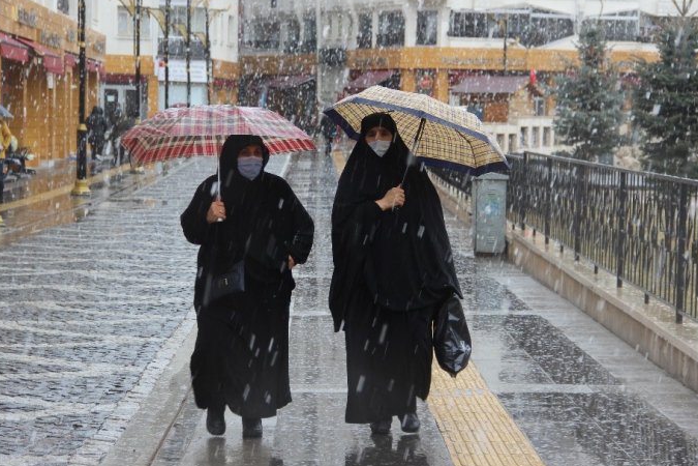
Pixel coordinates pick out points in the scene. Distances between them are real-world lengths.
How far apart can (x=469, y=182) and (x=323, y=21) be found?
57544mm

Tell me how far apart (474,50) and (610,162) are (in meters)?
32.4

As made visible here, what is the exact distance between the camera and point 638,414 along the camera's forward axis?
24.7 ft

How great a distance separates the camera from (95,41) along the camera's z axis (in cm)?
4627

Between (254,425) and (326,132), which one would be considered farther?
(326,132)

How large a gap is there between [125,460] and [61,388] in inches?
70.7

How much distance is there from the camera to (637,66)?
2741 centimetres

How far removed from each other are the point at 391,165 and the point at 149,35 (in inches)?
2643

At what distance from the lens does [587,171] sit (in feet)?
40.7

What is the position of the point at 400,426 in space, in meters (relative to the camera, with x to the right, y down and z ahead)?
(0.27, 1.02, 7.06)

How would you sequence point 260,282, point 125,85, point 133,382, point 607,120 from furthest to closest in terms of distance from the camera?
point 125,85 → point 607,120 → point 133,382 → point 260,282

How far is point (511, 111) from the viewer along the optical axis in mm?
58265

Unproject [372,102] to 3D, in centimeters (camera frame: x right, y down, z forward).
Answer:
(12, -64, 646)

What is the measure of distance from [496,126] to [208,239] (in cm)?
4110

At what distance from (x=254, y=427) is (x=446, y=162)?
179 centimetres

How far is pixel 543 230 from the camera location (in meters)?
14.9

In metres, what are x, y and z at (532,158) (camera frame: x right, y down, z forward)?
(2.17, -0.88, 15.77)

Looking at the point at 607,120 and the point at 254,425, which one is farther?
the point at 607,120

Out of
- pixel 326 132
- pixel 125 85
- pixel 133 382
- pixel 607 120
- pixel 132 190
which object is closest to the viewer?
pixel 133 382

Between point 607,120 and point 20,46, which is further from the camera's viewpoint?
point 607,120

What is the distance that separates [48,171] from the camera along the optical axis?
35001mm

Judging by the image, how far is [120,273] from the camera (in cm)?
1363

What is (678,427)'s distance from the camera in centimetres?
723
